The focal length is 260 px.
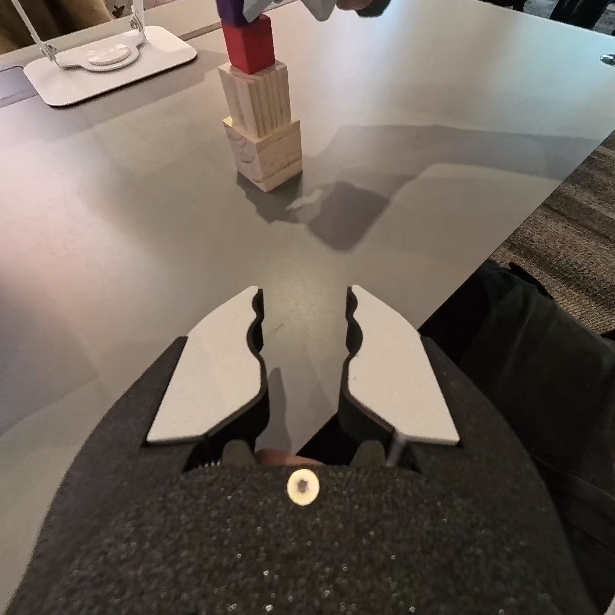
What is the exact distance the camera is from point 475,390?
73 millimetres

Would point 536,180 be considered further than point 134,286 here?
Yes

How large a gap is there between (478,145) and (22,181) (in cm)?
50.1

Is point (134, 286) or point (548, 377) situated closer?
point (134, 286)

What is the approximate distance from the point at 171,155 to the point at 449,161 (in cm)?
30.7

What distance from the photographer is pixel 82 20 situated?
1064 millimetres

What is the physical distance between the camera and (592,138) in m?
0.284

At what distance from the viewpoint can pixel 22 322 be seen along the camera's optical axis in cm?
20.4

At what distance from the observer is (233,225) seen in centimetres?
24.4

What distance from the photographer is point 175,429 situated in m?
0.063

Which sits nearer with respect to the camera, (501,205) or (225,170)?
(501,205)

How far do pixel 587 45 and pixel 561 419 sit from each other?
536 millimetres

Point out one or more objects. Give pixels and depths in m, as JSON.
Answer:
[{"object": "grey table", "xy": [133, 233], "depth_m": 0.243}, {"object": "smaller pale cube", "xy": [258, 100], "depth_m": 0.198}, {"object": "big pale wooden cube", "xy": [266, 156], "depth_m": 0.233}, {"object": "red cube", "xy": [249, 45], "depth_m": 0.179}, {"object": "purple cube", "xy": [233, 13], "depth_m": 0.164}]

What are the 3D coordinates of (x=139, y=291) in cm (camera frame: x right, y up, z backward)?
(-13.9, 1.3, -21.4)

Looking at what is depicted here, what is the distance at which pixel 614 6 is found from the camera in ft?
6.738

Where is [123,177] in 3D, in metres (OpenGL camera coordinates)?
(-0.199, 0.140, -0.279)

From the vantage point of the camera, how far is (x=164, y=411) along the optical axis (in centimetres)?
6.7

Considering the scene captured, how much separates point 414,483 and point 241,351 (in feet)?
0.192
